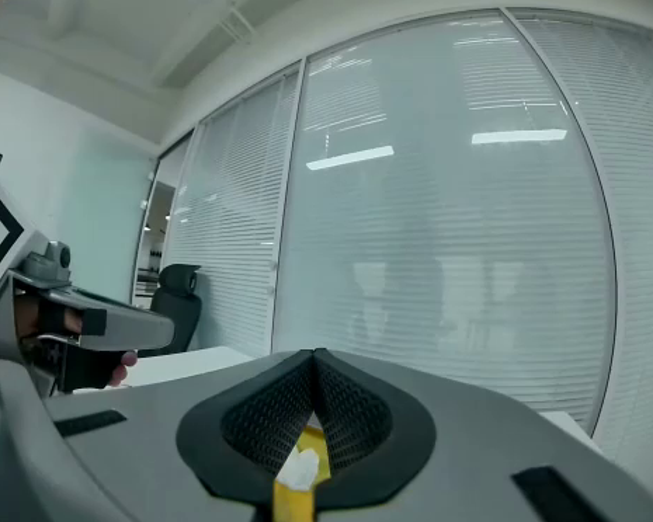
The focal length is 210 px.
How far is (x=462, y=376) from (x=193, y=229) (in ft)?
4.63

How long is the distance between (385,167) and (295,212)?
36.1 centimetres

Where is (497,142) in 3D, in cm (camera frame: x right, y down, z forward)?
(50.0, -33.4, 46.2)

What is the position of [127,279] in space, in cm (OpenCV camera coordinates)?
(-193.6, 22.3, 161.7)

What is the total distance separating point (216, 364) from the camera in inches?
25.80

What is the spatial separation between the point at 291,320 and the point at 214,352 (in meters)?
0.35

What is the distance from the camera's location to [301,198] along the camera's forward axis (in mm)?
775

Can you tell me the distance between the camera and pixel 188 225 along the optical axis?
3.827 ft

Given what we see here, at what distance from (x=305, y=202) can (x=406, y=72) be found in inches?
26.10

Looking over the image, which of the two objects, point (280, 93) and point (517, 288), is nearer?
point (517, 288)

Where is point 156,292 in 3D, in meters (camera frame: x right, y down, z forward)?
(-0.957, 0.195, 1.011)

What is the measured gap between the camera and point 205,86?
1.49 meters

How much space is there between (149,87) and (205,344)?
9.652 feet

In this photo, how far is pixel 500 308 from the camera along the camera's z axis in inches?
17.29

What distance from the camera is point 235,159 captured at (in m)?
1.03

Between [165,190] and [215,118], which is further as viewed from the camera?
[165,190]

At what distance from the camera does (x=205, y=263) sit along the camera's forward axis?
102.1 centimetres

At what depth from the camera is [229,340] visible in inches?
34.12

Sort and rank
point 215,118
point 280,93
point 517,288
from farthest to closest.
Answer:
point 215,118, point 280,93, point 517,288

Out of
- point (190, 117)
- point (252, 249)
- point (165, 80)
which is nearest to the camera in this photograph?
point (252, 249)

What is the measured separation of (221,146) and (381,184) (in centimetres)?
108.8

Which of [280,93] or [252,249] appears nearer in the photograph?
[252,249]

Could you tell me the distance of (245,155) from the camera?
1.00 metres
